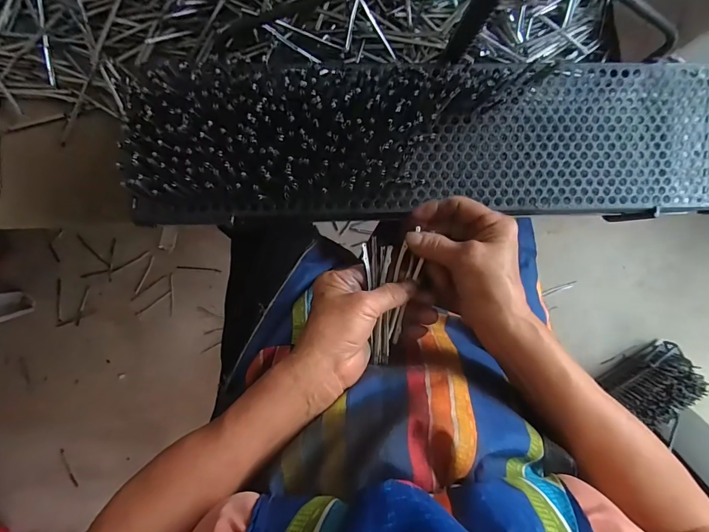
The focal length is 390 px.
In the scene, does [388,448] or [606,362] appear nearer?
[388,448]

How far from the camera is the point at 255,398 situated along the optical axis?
0.972 ft

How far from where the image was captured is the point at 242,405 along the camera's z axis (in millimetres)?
299

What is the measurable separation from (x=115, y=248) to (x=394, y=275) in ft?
2.725

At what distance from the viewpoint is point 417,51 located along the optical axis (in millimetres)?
428

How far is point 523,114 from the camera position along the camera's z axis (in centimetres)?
38.7

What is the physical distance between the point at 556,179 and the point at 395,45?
0.714ft

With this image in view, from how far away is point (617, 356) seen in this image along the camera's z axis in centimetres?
101.9

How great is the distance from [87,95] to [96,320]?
0.680 m

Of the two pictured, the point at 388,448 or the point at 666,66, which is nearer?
the point at 388,448

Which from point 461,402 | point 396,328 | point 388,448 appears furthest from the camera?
point 396,328

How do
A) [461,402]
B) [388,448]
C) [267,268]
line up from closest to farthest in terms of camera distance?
[388,448]
[461,402]
[267,268]

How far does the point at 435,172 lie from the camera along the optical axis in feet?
1.266

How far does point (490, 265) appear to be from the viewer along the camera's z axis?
30.5 cm

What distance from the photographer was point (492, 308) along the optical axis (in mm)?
306

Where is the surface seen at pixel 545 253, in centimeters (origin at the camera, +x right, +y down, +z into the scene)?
(51.1, -3.2, 103.4)

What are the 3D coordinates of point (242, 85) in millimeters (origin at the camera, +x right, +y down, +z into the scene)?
(-94, -151, 336)

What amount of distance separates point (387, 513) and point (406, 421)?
0.097 metres

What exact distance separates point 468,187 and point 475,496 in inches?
10.68

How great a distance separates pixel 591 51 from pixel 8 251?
1.142 metres

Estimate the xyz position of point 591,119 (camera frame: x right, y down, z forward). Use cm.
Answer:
(23.7, -14.6, 38.9)

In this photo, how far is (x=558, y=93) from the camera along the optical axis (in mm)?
386

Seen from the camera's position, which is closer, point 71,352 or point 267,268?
point 267,268
